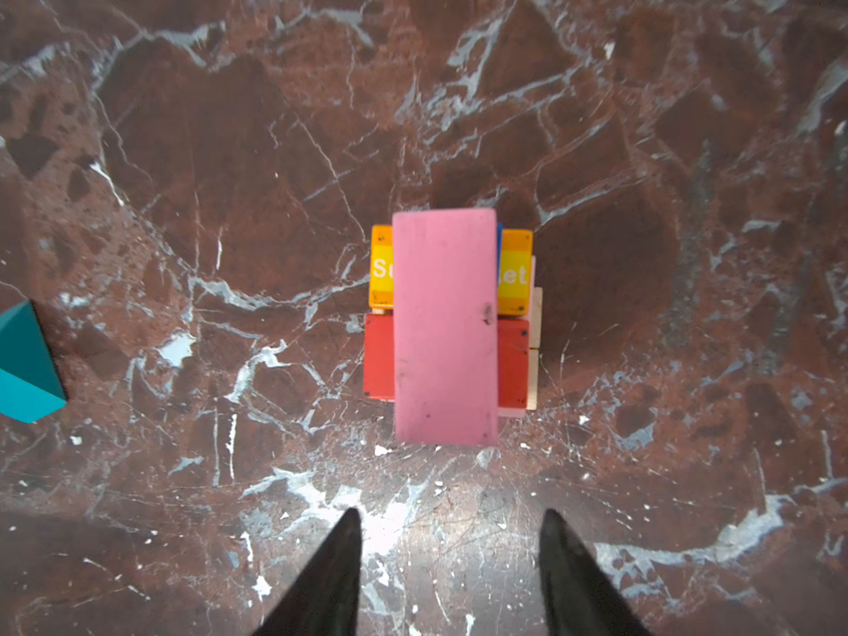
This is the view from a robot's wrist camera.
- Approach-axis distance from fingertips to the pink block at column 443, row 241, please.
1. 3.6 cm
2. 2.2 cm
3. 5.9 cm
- 1
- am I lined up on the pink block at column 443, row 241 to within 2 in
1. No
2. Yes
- 1
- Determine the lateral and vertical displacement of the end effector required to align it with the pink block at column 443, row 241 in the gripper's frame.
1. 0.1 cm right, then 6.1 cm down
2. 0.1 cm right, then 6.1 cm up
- 2
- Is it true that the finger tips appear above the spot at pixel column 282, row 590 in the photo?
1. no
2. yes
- 2
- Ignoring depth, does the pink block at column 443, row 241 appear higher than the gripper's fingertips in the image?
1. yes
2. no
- 1
